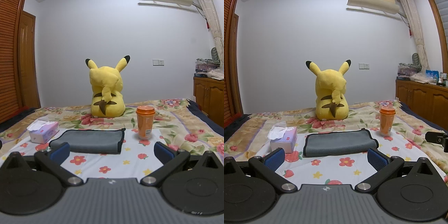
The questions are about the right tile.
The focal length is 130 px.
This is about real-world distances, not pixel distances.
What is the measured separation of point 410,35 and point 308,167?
8.469ft

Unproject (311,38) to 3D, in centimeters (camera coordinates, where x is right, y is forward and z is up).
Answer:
(-34.4, 163.5, 108.1)

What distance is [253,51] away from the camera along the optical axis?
1.50 meters

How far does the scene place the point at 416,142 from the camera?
55.5cm

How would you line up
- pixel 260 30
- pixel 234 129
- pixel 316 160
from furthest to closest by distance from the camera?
pixel 260 30 → pixel 234 129 → pixel 316 160

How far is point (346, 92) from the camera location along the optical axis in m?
1.96

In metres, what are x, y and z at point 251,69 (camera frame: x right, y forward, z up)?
(-1.277, 1.574, 0.679)

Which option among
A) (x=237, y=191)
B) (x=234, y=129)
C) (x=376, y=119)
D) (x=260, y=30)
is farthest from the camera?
(x=260, y=30)

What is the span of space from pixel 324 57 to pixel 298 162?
5.422 ft

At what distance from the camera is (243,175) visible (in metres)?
0.06

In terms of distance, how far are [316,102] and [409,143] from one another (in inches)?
26.85

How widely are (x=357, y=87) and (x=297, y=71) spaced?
942 millimetres

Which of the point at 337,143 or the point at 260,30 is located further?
the point at 260,30

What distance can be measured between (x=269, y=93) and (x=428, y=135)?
6.462ft

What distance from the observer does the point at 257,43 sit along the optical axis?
148.3cm

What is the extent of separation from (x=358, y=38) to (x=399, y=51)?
77.1 cm

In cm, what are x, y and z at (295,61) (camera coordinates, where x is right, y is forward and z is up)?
(-57.1, 169.1, 73.1)

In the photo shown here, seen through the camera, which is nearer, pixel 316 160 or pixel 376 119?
pixel 316 160

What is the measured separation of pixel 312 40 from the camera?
1.65m

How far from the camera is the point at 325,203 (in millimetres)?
46

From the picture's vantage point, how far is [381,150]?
493 millimetres

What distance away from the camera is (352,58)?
1822 mm
